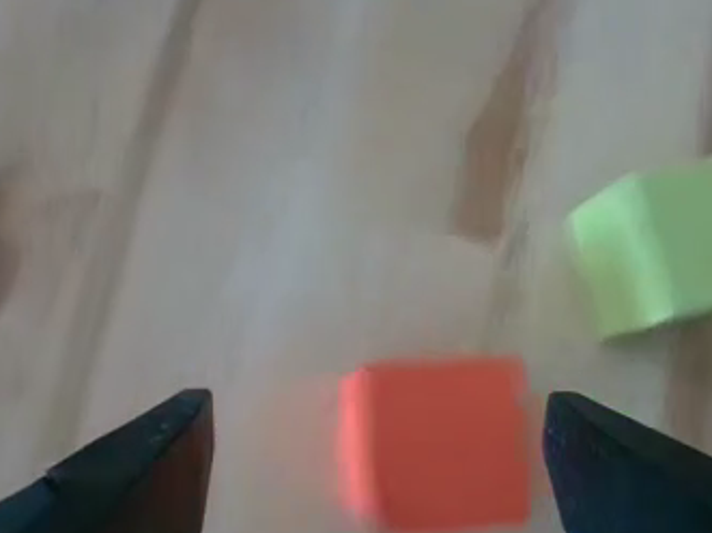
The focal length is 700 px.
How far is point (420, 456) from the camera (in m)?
0.121
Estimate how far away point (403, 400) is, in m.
0.122
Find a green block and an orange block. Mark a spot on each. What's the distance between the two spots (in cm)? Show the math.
Green block: pixel (685, 241), depth ≈ 13.6 cm
Orange block: pixel (433, 415), depth ≈ 12.3 cm
Difference across the image ≈ 6.0 cm
Depth difference = 13.6 - 12.3 = 1.3 cm
Total distance = sqrt(difference across the image^2 + depth difference^2) = sqrt(6.0^2 + 1.3^2) = 6.1 cm
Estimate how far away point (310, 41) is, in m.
0.166
